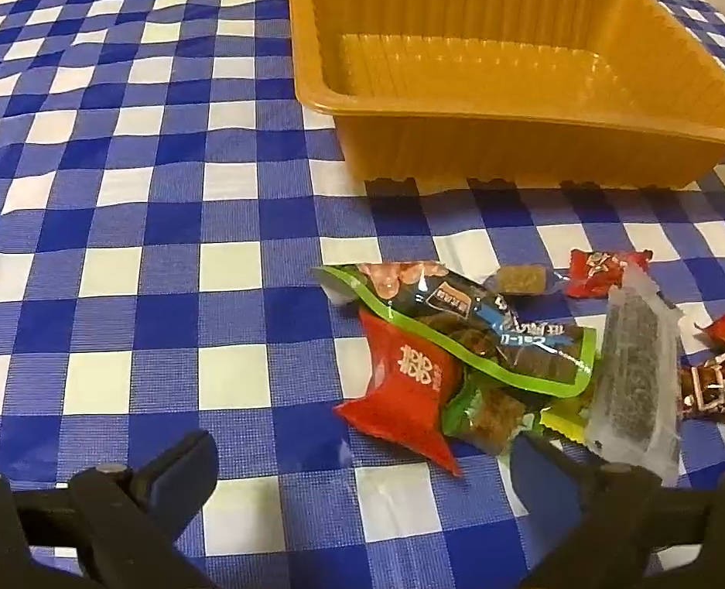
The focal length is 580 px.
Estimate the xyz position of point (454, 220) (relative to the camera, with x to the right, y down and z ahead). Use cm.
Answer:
(4.5, -3.7, 28.0)

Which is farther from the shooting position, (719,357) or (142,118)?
(142,118)

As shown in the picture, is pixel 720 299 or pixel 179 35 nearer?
pixel 720 299

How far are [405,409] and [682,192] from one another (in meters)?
0.246

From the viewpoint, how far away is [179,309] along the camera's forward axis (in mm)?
232

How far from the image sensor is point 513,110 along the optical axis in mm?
235

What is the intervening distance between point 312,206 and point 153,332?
9.9 centimetres

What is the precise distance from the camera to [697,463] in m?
0.208

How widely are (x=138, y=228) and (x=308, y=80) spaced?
10.5 centimetres

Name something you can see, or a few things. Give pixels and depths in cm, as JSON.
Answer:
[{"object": "green-edged pouch", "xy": [459, 319], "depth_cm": 21.1}, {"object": "red pillow pack", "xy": [401, 396], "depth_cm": 18.9}]

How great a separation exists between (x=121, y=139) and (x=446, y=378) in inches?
8.59

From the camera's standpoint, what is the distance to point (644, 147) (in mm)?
270

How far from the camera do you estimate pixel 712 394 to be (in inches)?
8.12

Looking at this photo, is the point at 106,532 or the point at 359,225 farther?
the point at 359,225

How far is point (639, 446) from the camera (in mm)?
185

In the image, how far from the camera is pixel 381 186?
0.953ft

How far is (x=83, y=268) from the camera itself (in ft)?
0.782

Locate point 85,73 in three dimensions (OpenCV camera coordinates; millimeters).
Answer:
(-182, -146, 329)
